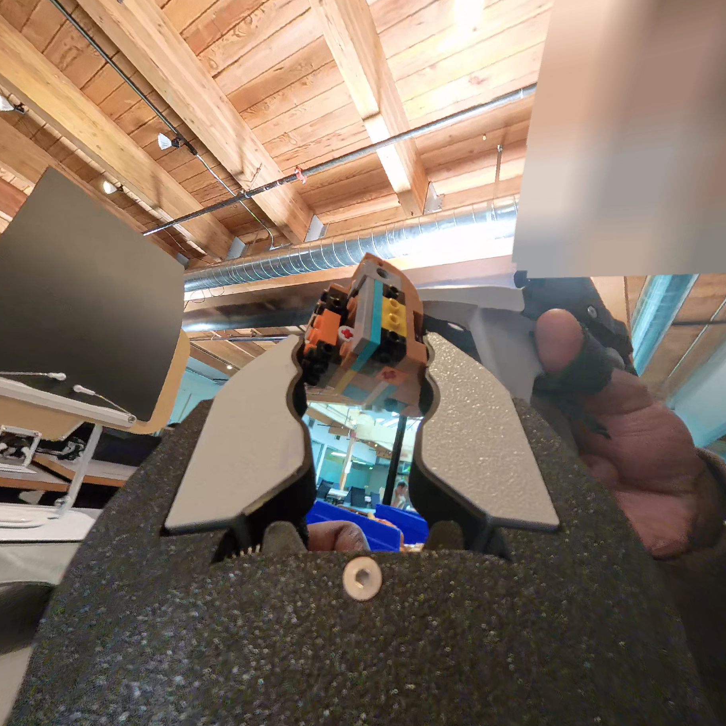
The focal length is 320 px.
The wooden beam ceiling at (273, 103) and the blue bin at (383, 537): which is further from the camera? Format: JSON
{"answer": "wooden beam ceiling"}

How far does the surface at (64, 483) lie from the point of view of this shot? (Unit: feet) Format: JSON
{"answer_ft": 4.5}

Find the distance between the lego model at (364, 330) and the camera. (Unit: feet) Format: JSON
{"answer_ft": 0.3}

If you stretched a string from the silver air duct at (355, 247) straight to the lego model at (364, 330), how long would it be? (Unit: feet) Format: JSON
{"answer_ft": 8.3}

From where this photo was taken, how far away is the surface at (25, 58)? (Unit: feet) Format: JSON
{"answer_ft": 7.8}

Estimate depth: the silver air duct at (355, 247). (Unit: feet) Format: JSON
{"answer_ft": 8.1}

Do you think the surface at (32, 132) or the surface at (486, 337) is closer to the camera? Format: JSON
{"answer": "surface at (486, 337)"}

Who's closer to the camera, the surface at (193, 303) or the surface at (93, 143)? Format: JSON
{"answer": "surface at (93, 143)"}

